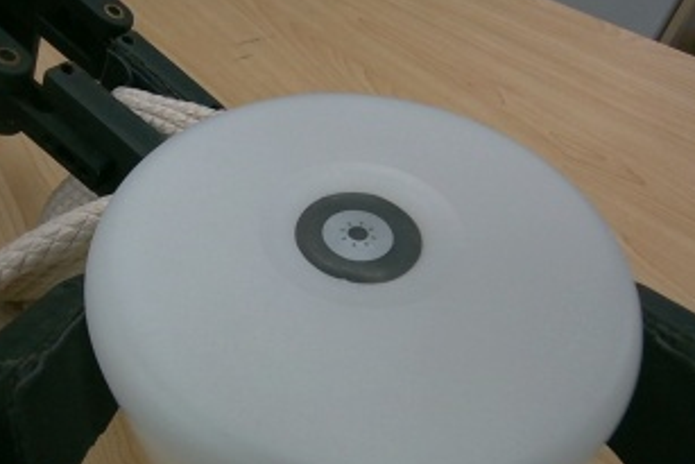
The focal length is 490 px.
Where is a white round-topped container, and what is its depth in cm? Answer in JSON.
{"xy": [374, 379], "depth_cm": 5.5}
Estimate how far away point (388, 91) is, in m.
0.336
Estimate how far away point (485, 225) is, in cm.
7.1
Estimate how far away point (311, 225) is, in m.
0.070
